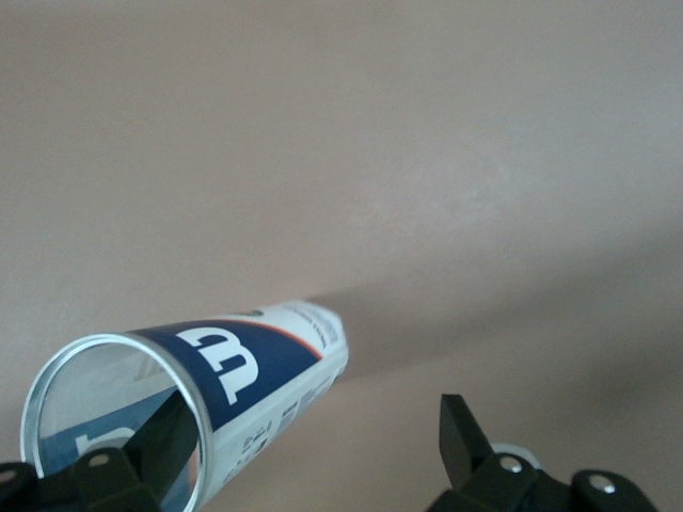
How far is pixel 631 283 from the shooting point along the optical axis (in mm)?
387

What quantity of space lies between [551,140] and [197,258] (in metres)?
0.339

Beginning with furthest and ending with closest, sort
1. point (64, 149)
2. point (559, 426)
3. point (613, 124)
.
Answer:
point (613, 124) → point (559, 426) → point (64, 149)

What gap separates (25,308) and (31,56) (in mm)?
206

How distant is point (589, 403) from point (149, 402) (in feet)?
1.223

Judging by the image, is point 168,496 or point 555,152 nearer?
point 168,496

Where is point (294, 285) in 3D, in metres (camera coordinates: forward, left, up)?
(0.350, 0.043, -0.021)

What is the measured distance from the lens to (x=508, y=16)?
0.391 m

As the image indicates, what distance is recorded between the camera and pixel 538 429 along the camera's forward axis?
1.202ft

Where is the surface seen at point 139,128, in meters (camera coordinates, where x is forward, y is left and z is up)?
(0.343, 0.172, 0.111)

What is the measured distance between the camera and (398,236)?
0.364m

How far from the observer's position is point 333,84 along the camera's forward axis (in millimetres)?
366

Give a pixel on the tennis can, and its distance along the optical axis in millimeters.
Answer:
(252, 368), 159 millimeters

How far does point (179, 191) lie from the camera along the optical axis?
0.344 m

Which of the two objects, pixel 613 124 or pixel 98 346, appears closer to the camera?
pixel 98 346

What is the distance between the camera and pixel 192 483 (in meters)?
0.146

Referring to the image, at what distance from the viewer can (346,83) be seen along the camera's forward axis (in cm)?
36.8

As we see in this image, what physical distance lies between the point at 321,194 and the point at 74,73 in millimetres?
228
